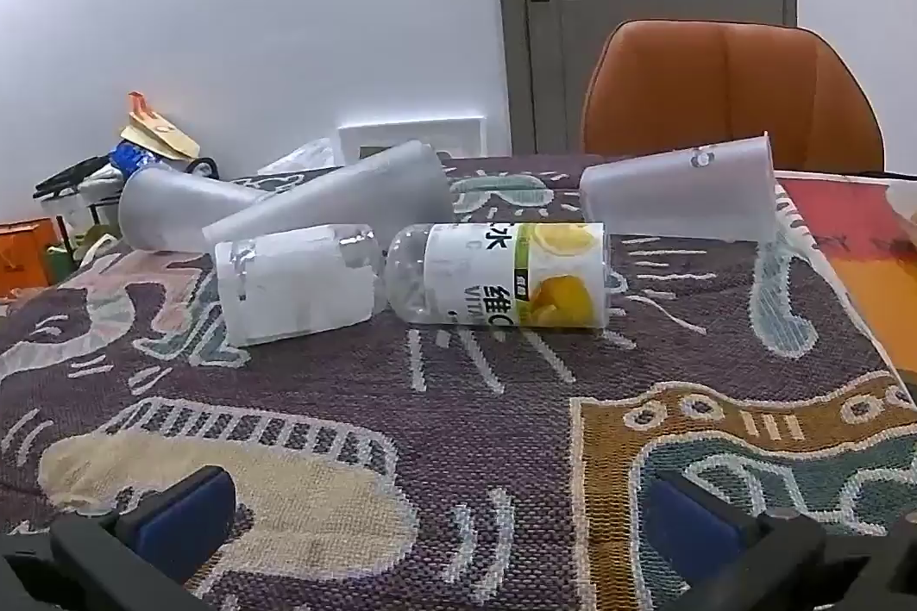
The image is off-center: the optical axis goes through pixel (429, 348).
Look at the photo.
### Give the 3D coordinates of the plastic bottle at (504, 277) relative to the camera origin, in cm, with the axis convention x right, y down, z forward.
4.0, -2.4, 35.8

